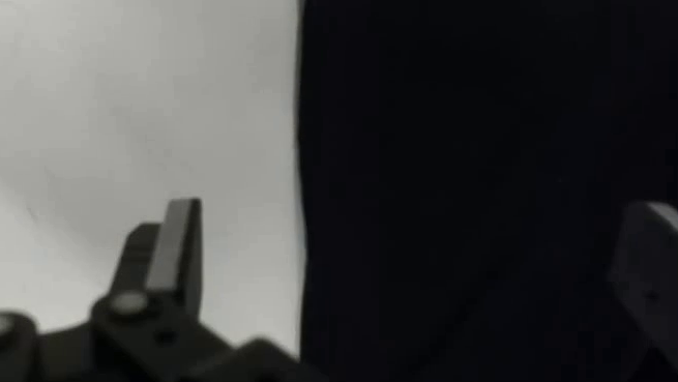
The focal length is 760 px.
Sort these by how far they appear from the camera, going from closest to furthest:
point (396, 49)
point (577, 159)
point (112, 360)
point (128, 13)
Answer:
point (112, 360), point (128, 13), point (396, 49), point (577, 159)

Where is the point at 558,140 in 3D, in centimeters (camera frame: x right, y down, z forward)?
(8.1, -1.9, 29.0)

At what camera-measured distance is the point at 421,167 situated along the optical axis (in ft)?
0.932

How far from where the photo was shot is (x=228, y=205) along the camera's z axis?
10.87 inches

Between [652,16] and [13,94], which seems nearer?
[13,94]

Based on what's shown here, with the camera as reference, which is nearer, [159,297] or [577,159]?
[159,297]

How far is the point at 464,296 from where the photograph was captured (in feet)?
1.056

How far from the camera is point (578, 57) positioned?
0.897ft

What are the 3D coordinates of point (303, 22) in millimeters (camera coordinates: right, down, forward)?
(-12, -55, 245)

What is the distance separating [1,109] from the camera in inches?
9.29

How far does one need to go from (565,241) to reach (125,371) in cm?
24.0

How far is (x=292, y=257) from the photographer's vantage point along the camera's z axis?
29.6 centimetres

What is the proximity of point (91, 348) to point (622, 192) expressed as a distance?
244 millimetres

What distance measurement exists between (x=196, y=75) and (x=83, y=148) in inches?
1.82

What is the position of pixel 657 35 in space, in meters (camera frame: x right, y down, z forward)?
(0.111, -0.055, 0.275)

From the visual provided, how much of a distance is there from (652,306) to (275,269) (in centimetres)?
16.6

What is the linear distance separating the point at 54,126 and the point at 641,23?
0.669ft

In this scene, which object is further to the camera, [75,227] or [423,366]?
[423,366]

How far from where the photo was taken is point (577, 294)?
0.334m

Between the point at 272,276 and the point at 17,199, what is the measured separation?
0.101m

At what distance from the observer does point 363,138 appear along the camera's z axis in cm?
27.3

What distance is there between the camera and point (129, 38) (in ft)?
0.769

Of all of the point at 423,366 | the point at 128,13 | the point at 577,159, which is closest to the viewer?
the point at 128,13
